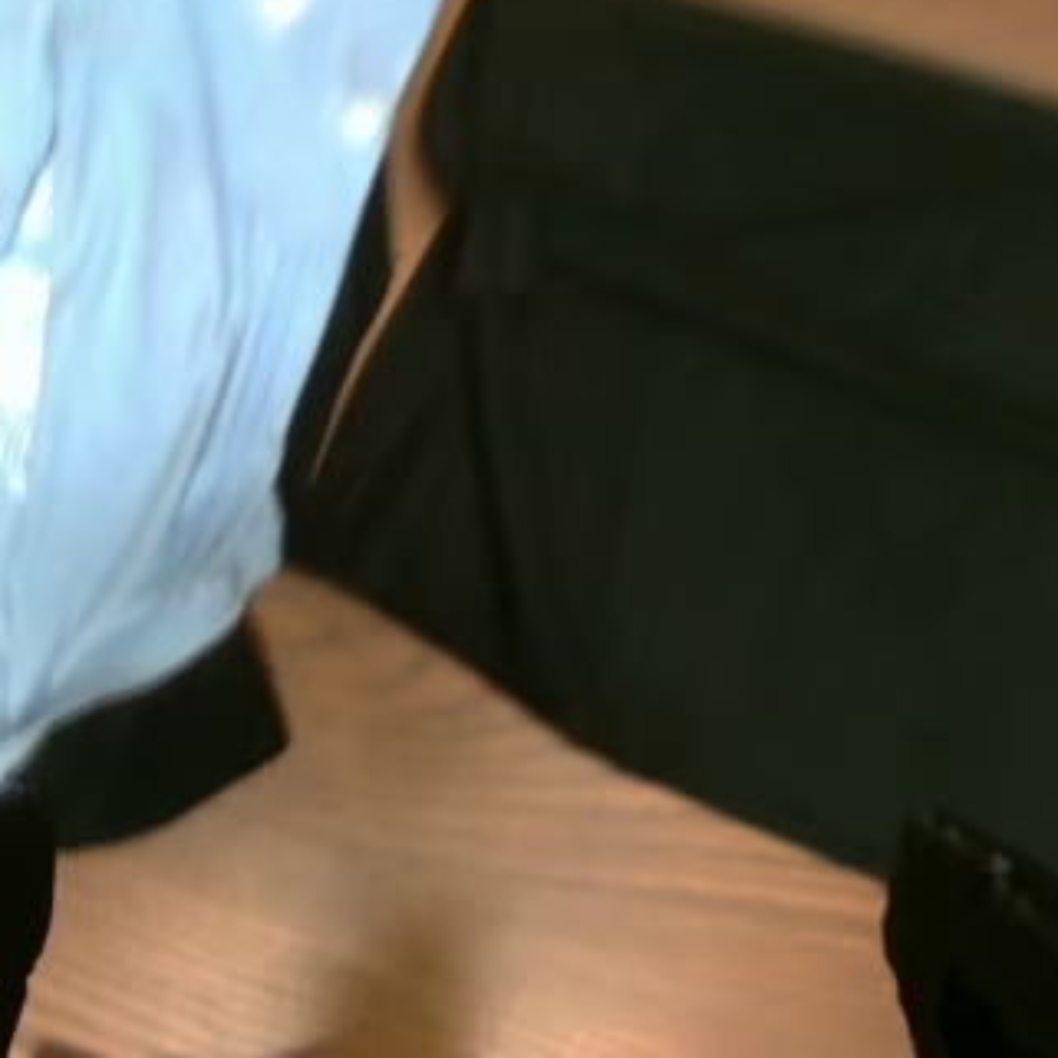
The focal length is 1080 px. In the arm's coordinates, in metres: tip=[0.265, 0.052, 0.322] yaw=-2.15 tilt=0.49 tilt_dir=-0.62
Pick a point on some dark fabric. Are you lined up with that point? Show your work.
Dark fabric: pixel (917, 453)
Spot straight below the gripper: (457, 576)
Offset right in the picture ≈ 0.185 m
Offset up in the picture ≈ 0.052 m
Picture right, in the arm's axes = (cos(yaw), sin(yaw)) = (cos(-2.15), sin(-2.15)) = (-0.547, -0.837)
Picture up, in the arm's axes = (-sin(yaw), cos(yaw)) = (0.837, -0.547)
Move = offset right × picture right + offset up × picture up = 0.185 × (-0.547, -0.837) + 0.052 × (0.837, -0.547) = (-0.058, -0.183) m
Goal = tip + move = (0.265, 0.052) + (-0.058, -0.183) = (0.207, -0.131) m
Distance to move = √((-0.058)² + (-0.183)²) = 0.192 m
Lined up (within 0.02 m)? 0.192 ≥ 0.02, so no
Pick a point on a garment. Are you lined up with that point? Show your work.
Garment: pixel (120, 41)
Spot straight below the gripper: (457, 576)
Offset right in the picture ≈ -0.127 m
Offset up in the picture ≈ 0.199 m
Picture right, in the arm's axes = (cos(yaw), sin(yaw)) = (cos(-2.15), sin(-2.15)) = (-0.547, -0.837)
Picture up, in the arm's axes = (-sin(yaw), cos(yaw)) = (0.837, -0.547)
Move = offset right × picture right + offset up × picture up = -0.127 × (-0.547, -0.837) + 0.199 × (0.837, -0.547) = (0.236, -0.003) m
Goal = tip + move = (0.265, 0.052) + (0.236, -0.003) = (0.501, 0.049) m
Distance to move = √(0.236² + (-0.003)²) = 0.236 m
Lined up (within 0.02 m)? 0.236 ≥ 0.02, so no
